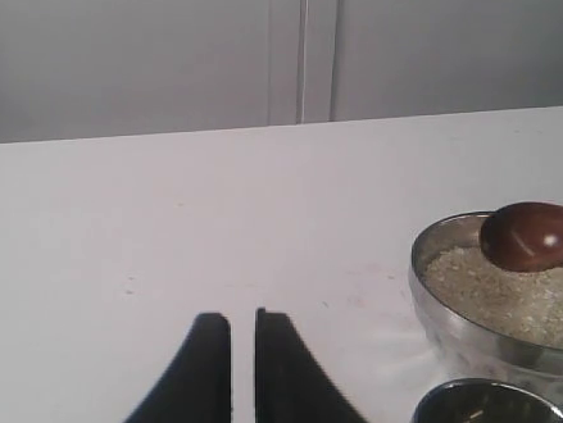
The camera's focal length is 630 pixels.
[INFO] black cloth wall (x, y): Not found.
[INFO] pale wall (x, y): (209,13)
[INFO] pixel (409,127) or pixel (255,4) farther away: Pixel (255,4).
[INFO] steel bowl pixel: (450,336)
